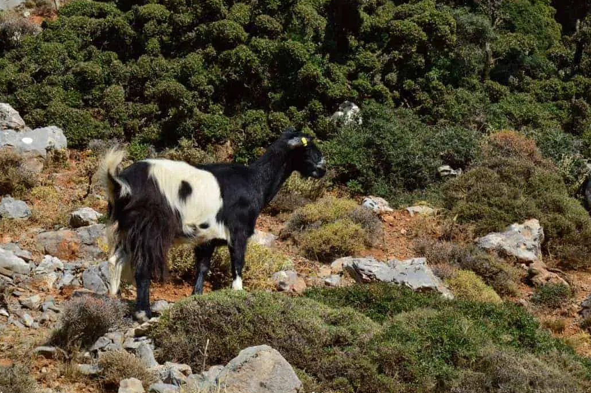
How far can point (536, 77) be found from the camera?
19.8 meters

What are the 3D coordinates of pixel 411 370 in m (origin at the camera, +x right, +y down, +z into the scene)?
(1.21, 1.82, 7.43)

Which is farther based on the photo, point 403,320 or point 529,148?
point 529,148

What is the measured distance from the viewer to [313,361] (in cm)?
749

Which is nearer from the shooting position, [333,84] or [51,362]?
[51,362]

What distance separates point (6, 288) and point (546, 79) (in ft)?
51.8

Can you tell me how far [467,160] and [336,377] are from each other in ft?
31.0

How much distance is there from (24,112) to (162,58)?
11.3ft

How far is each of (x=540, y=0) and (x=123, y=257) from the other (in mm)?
18949

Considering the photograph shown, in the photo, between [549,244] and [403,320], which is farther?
[549,244]

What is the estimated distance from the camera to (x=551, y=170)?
15.1 m

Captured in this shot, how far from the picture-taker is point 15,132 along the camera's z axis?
1438 centimetres

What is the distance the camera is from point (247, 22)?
17492mm

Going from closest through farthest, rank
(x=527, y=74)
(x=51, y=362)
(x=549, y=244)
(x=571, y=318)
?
(x=51, y=362)
(x=571, y=318)
(x=549, y=244)
(x=527, y=74)

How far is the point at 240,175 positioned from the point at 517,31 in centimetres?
1483

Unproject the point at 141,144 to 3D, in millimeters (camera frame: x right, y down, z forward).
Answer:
(-3431, -1163, 15821)

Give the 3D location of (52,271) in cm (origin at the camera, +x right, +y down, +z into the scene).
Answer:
(-336, 104, 981)

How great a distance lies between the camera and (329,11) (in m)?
18.9

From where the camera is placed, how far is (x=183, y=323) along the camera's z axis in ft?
25.0

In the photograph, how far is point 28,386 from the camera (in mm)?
6406

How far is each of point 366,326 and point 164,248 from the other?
2.50 meters

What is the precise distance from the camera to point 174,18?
17.5m

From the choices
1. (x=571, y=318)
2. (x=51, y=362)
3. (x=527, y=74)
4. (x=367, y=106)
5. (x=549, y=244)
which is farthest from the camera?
(x=527, y=74)
